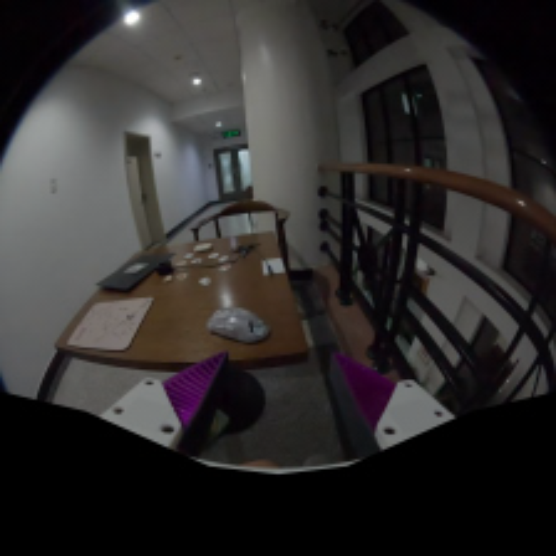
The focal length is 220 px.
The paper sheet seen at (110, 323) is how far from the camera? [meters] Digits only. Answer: 0.43
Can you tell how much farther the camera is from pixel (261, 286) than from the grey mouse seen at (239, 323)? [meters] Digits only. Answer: 0.16
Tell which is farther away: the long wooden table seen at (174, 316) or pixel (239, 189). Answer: pixel (239, 189)
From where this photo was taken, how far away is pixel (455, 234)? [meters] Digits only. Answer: 2.70
